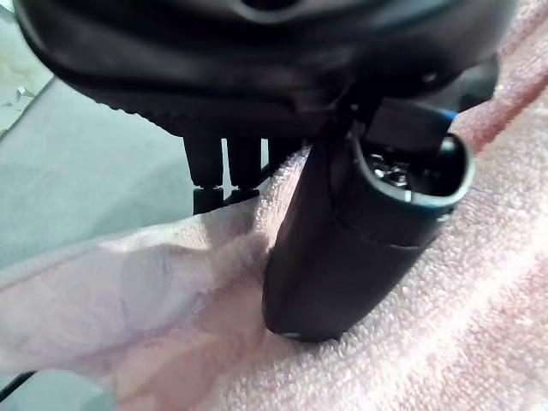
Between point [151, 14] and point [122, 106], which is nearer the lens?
Point [151, 14].
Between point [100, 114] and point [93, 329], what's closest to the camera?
Point [93, 329].
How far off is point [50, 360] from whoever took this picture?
6.3 inches.
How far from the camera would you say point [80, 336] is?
6.0 inches.
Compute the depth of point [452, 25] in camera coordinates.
1.6 inches.
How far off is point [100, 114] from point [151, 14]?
9.2 inches.
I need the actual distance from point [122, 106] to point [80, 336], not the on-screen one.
6.1 inches.
